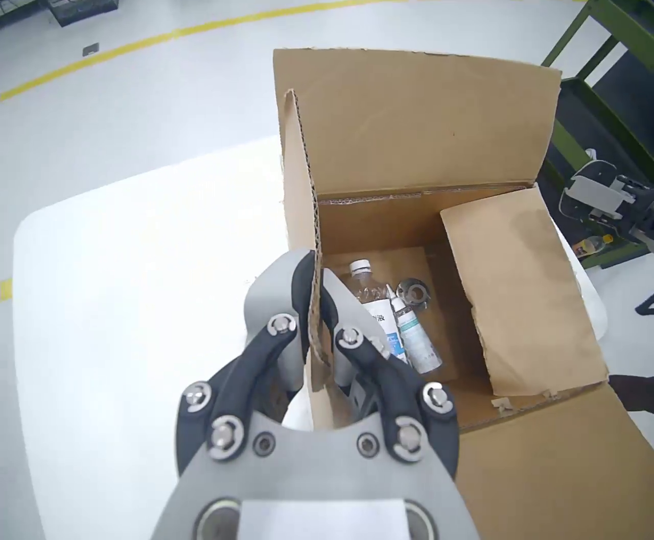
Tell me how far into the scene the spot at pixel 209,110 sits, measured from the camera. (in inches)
about 51.3 inches

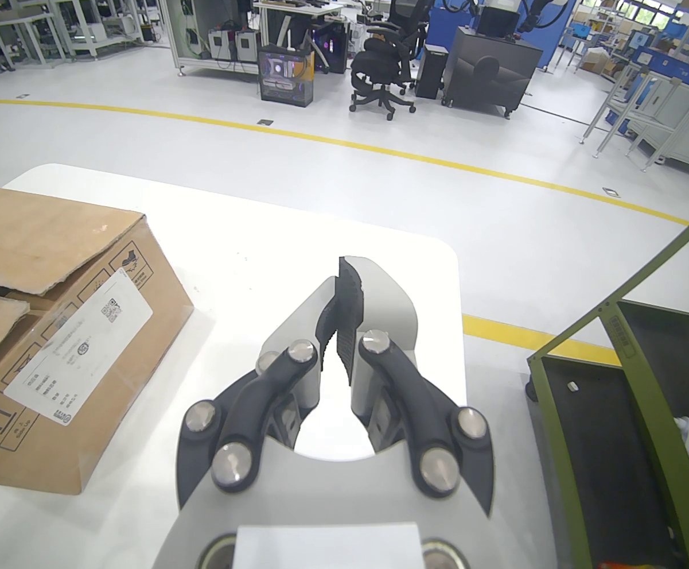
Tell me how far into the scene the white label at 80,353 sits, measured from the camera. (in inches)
about 9.4 inches

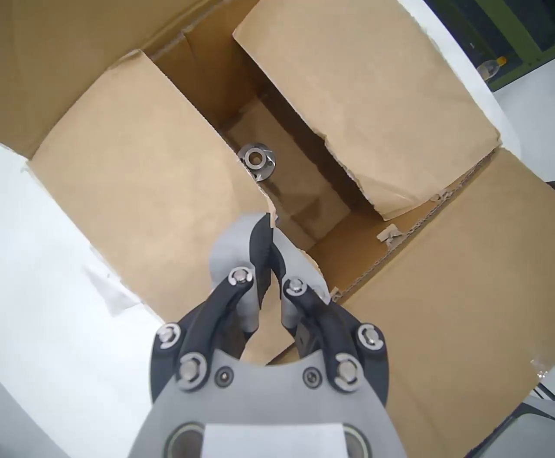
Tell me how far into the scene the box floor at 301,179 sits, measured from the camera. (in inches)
about 12.2 inches

